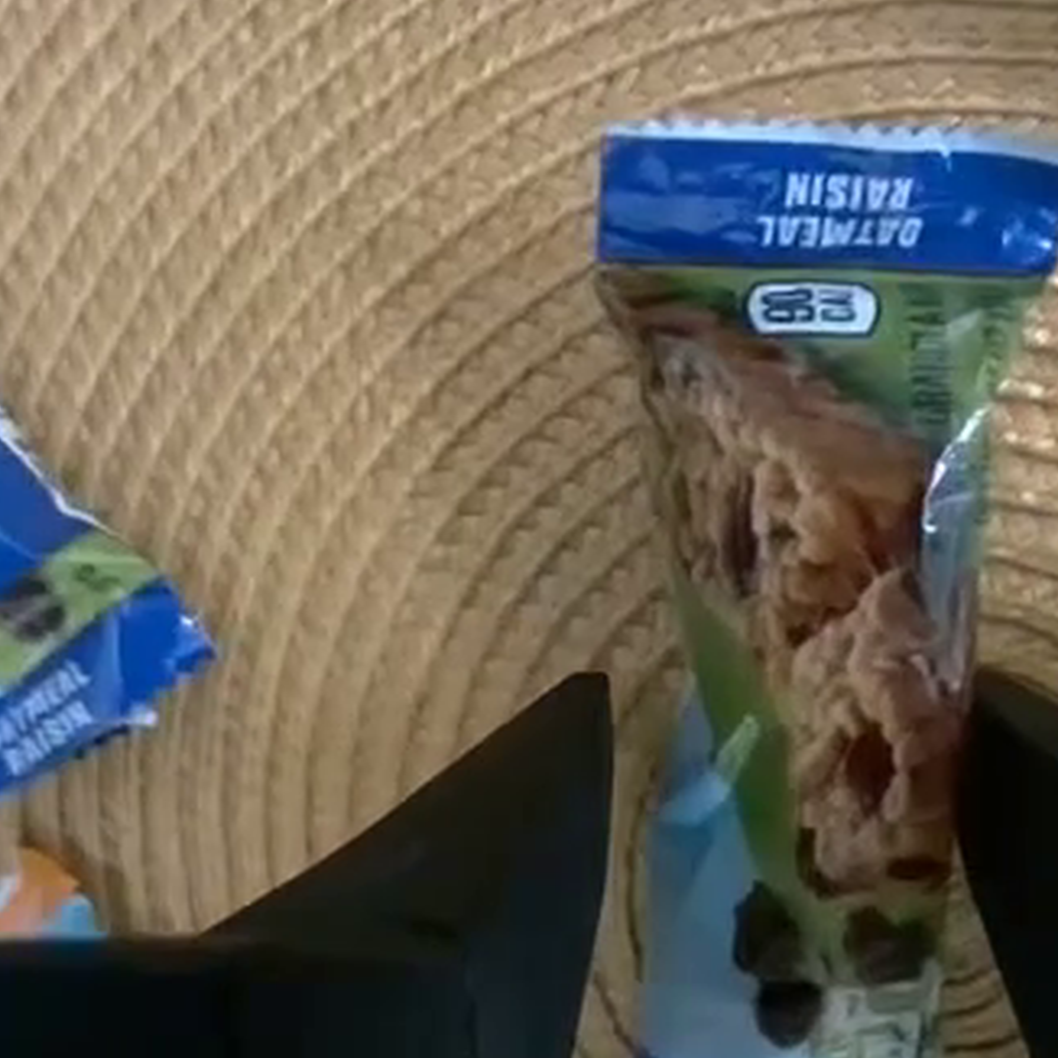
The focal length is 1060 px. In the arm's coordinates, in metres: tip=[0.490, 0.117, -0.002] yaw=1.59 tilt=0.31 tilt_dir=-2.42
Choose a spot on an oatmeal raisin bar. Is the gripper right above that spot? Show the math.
Oatmeal raisin bar: at (825, 563)
Where the gripper would land: (772, 712)
Gap right in the picture: about 0.006 m
Gap up in the picture: about 0.018 m
Picture right, in the arm's axes = (cos(yaw), sin(yaw)) = (cos(1.59), sin(1.59)) = (-0.019, 1.000)
Picture up, in the arm's axes = (-sin(yaw), cos(yaw)) = (-1.000, -0.019)
Move = gap right * picture right + gap up * picture up = 0.006 * (-0.019, 1.000) + 0.018 * (-1.000, -0.019) = (-0.018, 0.006) m
Goal = tip + move = (0.490, 0.117) + (-0.018, 0.006) = (0.472, 0.123) m
Distance to move = sqrt((-0.018)^2 + 0.006^2) = 0.019 m
Lined up (within 0.02 m)? 0.019 < 0.02, so yes
